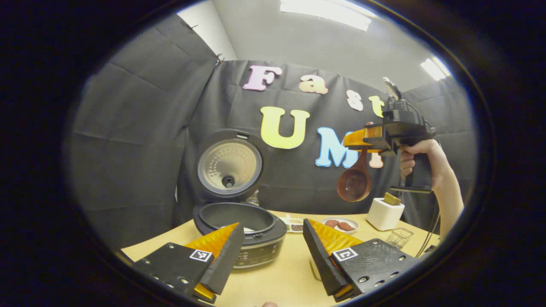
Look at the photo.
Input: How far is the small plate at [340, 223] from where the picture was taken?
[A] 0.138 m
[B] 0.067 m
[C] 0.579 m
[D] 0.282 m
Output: C
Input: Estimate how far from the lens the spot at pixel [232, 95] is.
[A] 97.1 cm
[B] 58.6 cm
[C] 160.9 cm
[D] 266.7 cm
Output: A
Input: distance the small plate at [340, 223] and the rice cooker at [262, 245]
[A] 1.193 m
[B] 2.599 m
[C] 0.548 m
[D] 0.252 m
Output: C
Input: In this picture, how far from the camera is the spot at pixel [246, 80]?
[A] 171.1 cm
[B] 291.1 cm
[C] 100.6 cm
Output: C
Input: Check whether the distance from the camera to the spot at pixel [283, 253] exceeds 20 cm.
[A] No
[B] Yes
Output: B
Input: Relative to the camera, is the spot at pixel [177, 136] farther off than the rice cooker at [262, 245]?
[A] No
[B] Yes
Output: B
